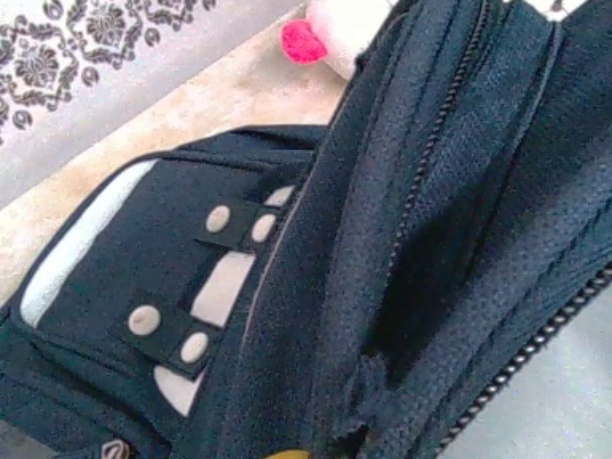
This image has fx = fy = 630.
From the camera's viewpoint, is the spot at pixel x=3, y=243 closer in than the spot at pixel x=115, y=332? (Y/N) N
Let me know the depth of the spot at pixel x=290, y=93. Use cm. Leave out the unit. 50.4
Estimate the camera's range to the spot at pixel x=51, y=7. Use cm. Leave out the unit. 44.9
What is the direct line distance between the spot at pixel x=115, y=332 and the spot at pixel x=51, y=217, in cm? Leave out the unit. 19.8
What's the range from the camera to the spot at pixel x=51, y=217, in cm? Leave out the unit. 45.8
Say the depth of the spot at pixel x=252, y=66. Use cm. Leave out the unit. 53.6
